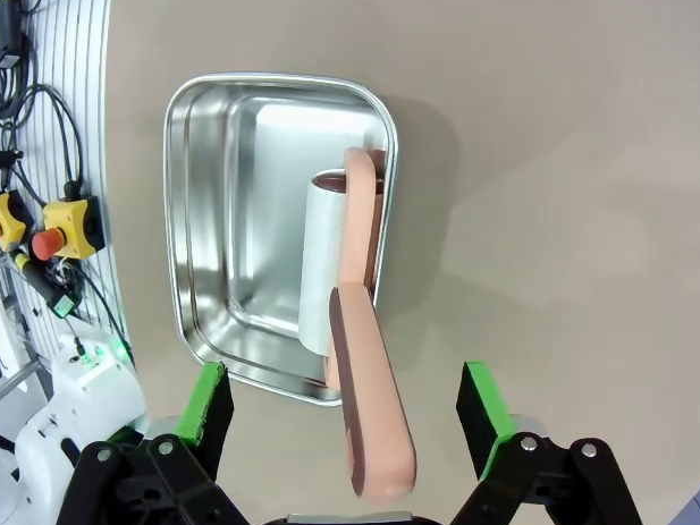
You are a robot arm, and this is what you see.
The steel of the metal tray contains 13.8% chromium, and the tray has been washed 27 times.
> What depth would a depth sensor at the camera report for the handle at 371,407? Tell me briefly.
12.5cm, roughly.
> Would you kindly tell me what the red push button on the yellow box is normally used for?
It is normally used to stop a machine quickly in an emergency.
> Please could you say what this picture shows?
It shows a pink-handled roller with a white cylinder lying in a rectangular metal tray, seen from above a robot-style gripper.
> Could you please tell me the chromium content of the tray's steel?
13.8% chromium
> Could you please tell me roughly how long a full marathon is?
A full marathon is about 42.2 kilometres long.
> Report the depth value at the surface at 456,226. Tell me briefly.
The depth is 23.7cm.
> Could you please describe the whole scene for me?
A shiny metal tray sits on a plain beige surface, with a white roller on a pink handle resting in it and sticking out over its edge. Black gripper fingers with green pads reach in from the bottom. On the left are cables, yellow boxes and part of a white machine.
